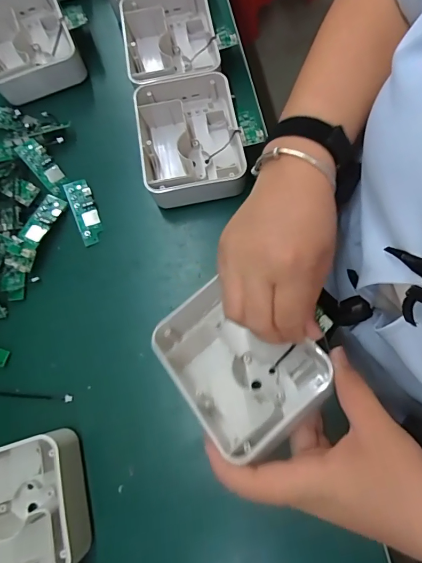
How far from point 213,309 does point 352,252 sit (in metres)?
0.135

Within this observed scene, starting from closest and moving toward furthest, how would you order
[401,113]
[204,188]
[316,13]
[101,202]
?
1. [401,113]
2. [204,188]
3. [101,202]
4. [316,13]

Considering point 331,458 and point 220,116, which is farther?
point 220,116

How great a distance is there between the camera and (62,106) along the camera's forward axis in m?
0.434

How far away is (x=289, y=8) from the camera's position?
1.222 metres

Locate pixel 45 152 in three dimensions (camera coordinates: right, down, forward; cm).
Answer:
(-17.3, -13.8, 40.8)

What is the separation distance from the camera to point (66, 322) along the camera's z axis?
1.260 ft

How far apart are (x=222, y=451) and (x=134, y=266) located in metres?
0.188

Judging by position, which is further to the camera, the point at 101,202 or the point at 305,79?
the point at 101,202

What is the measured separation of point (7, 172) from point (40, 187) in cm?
4.3

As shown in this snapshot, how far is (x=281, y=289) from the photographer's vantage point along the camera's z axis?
251 millimetres

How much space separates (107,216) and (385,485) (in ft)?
1.078

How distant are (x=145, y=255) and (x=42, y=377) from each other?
0.469ft

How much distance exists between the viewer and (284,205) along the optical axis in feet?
0.860

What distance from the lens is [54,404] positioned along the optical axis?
372 mm

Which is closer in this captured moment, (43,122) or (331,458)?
(331,458)

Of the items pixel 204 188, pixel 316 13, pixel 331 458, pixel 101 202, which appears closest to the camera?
pixel 331 458

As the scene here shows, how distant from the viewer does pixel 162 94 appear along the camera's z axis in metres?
0.397

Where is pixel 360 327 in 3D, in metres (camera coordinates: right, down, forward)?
(0.128, 0.038, 0.328)

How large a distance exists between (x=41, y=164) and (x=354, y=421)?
375 mm

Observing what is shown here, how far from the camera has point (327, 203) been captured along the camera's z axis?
0.849ft

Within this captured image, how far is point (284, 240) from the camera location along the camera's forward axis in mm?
246

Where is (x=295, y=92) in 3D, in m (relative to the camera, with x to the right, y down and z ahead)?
(0.071, -0.158, 0.302)
